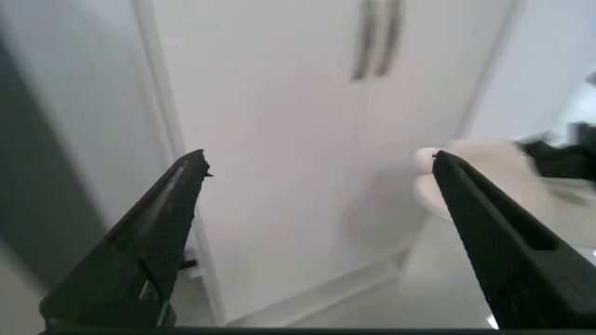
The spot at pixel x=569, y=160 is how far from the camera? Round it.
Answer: 0.37 meters.
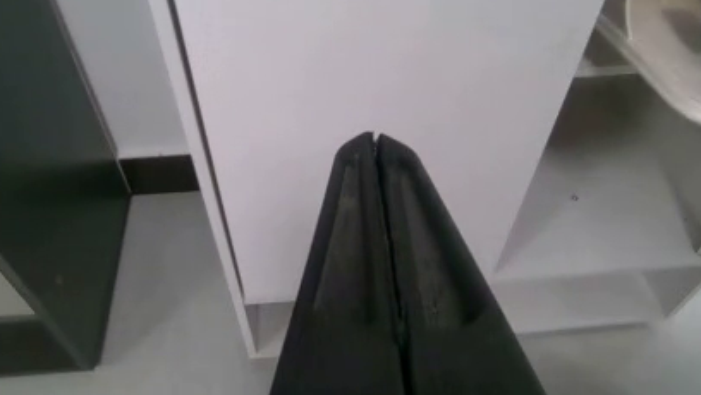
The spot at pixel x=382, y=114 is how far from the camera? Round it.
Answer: 0.33 meters.
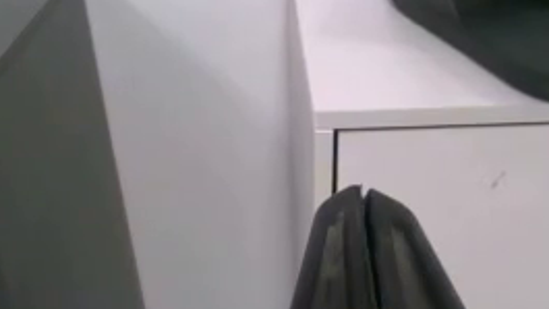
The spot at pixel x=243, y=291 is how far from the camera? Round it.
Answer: 0.67 meters.
